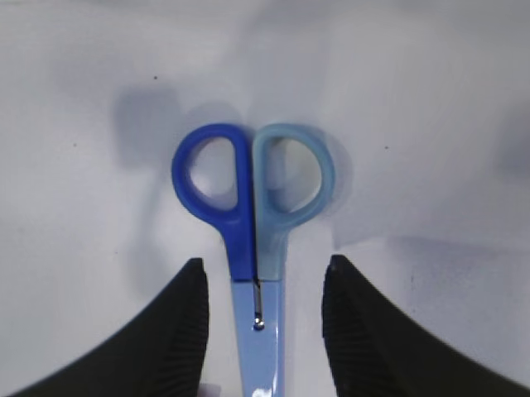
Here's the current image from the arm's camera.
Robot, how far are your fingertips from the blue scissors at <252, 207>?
approx. 2.4 centimeters

